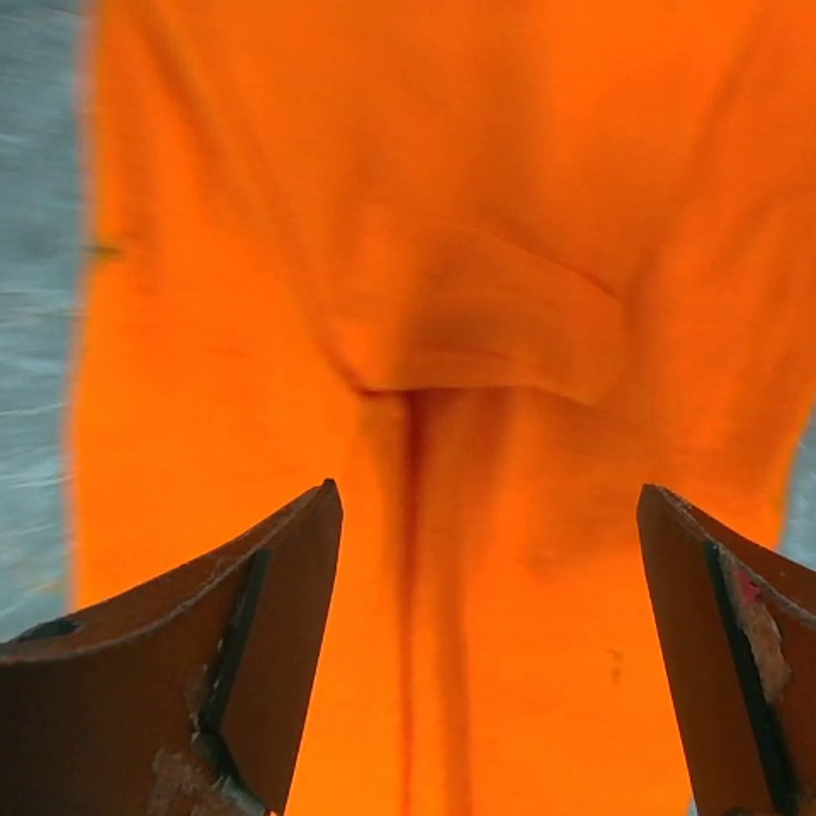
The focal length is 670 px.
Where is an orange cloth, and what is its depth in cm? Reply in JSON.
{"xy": [490, 264], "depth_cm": 16.8}
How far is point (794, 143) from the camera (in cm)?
17.0
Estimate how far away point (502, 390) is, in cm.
17.9
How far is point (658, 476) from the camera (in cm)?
18.9
